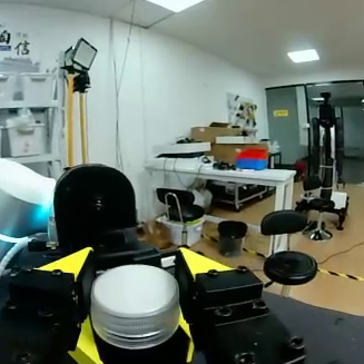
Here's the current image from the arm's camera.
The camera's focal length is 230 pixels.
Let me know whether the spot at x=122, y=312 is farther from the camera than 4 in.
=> no
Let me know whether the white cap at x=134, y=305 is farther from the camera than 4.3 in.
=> no
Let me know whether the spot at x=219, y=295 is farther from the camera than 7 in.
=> no
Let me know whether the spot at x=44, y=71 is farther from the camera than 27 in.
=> yes
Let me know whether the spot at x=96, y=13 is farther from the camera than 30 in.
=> yes
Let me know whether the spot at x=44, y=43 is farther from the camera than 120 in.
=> no
